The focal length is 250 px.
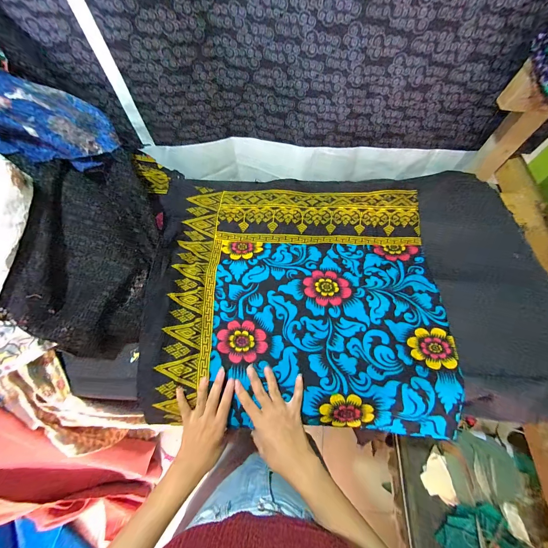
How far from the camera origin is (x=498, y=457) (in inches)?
21.05

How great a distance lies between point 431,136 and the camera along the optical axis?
660mm

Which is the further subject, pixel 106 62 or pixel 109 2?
pixel 106 62

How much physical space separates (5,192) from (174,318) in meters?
0.27

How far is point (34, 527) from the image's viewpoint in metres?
0.91

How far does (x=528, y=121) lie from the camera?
52.6 cm

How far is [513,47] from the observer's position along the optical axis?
48.5 cm

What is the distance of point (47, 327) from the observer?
1.207 ft

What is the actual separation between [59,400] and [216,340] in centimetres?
26.7

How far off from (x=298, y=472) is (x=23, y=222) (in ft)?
1.70

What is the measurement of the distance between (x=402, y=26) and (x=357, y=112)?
0.530 ft

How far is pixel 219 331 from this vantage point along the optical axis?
44.1 cm

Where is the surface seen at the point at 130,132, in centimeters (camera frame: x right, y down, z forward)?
(-36.6, -36.2, 64.8)

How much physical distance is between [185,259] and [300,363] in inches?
11.77

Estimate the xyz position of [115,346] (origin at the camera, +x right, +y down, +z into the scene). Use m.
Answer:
(-0.265, 0.122, 0.417)

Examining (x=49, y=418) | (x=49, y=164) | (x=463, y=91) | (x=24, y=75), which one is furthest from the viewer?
(x=463, y=91)

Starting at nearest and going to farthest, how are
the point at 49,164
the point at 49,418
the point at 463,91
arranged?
the point at 49,164 → the point at 49,418 → the point at 463,91

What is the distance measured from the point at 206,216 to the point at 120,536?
1.712 feet

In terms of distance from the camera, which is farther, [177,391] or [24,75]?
[24,75]

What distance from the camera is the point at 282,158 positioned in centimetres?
78.0

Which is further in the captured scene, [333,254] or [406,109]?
[406,109]

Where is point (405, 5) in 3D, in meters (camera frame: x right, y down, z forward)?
(0.236, -0.479, 0.443)

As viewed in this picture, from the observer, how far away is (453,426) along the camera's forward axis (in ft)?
1.31
